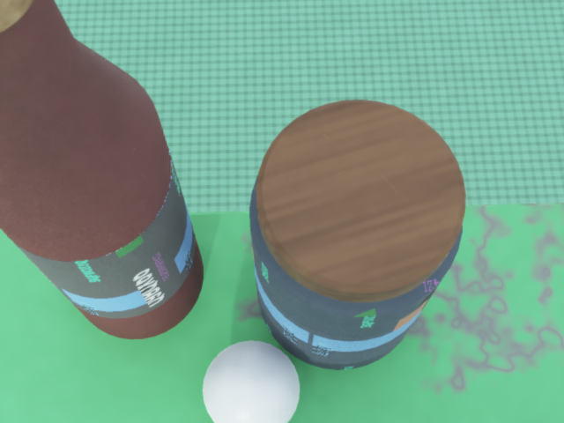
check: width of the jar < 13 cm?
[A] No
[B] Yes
[B] Yes
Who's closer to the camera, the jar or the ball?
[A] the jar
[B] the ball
[A] the jar
